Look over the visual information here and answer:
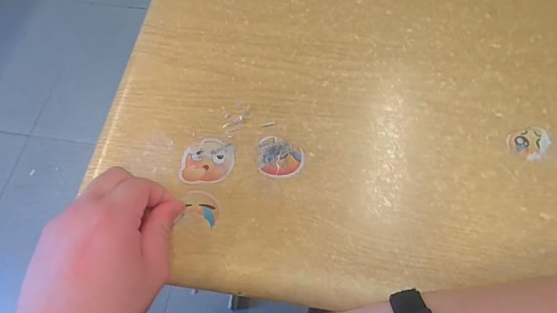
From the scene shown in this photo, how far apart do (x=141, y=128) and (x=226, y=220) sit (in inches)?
4.74

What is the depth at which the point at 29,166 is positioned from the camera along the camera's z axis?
118.9 cm

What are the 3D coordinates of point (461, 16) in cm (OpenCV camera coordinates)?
(19.3, -14.8, 36.8)

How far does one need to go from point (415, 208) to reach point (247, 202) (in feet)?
0.463

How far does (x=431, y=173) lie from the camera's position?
0.988ft

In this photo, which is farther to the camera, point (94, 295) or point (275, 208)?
point (275, 208)

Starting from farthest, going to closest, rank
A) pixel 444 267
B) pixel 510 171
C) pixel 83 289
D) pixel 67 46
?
1. pixel 67 46
2. pixel 510 171
3. pixel 444 267
4. pixel 83 289

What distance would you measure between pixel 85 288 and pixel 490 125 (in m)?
0.344

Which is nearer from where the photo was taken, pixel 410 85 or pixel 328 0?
pixel 410 85

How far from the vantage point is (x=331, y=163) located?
30.6 centimetres

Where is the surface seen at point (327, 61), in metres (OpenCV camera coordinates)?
(0.049, -0.095, 0.350)

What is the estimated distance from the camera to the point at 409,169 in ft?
0.990

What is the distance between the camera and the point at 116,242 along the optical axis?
0.221 meters

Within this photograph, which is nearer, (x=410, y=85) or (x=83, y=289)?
(x=83, y=289)

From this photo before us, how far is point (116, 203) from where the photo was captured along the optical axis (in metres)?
0.232

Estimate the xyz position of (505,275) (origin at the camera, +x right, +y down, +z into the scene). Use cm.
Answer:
(17.4, 9.1, 26.8)

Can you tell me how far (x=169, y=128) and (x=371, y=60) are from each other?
209 millimetres

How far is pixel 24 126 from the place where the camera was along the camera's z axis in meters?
1.241

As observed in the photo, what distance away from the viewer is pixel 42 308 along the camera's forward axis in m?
0.204

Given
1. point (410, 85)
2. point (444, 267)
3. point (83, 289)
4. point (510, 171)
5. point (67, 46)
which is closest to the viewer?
point (83, 289)

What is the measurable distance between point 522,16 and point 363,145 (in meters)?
0.235

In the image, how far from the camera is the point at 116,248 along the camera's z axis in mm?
220

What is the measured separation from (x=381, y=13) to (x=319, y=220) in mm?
235
